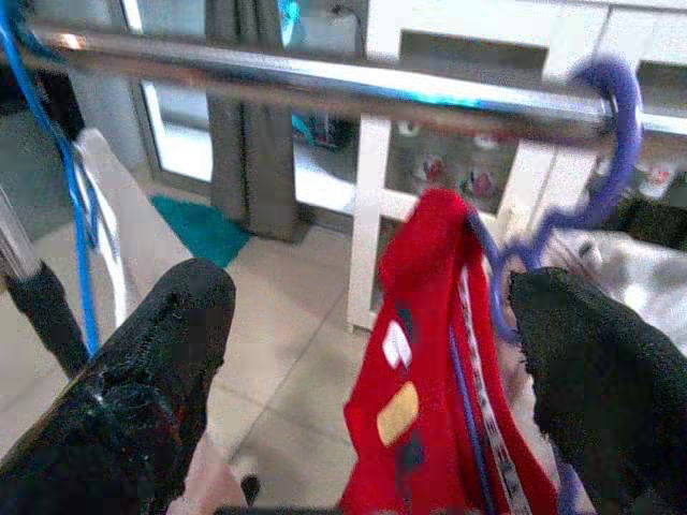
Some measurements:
Prompt: Find the distance between the point at column 455, row 267 and the camera.
Options: 15.1 centimeters | 27.2 centimeters
Response: 27.2 centimeters

Prompt: How much depth separates the point at column 588, row 337 from the point at column 467, row 453?
Options: 16.7 centimeters | 8.1 centimeters
Response: 16.7 centimeters

Prompt: Estimate the camera's range to the point at column 278, row 402.
Options: 104.6 centimeters | 54.3 centimeters | 201.4 centimeters | 387.9 centimeters
Response: 104.6 centimeters

Prompt: distance camera the point at column 613, row 455
Options: 14.1 centimeters | 7.0 centimeters
Response: 7.0 centimeters

Prompt: Tell me the distance from the viewpoint to the point at column 505, row 474.
Options: 21.8 centimeters | 10.4 centimeters
Response: 21.8 centimeters

Prompt: Work out how far the point at column 565, row 318 is from the camera's viewpoint.
Options: 8.5 centimeters | 17.3 centimeters | 35.0 centimeters | 71.1 centimeters
Response: 8.5 centimeters

